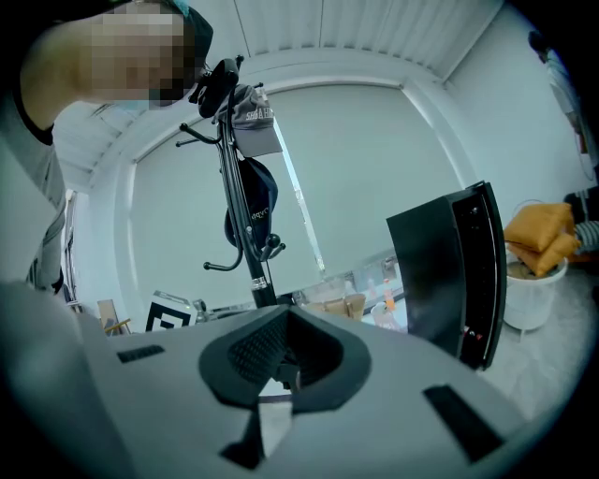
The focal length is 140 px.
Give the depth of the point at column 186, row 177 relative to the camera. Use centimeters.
97.2 centimeters
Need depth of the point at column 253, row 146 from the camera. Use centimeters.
31.6 centimeters
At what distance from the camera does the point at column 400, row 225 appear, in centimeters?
56.4 centimeters
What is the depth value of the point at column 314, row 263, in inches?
36.1 inches
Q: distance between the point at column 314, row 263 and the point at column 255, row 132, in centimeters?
78.6 centimeters
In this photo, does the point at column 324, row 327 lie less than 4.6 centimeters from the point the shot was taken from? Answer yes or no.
no
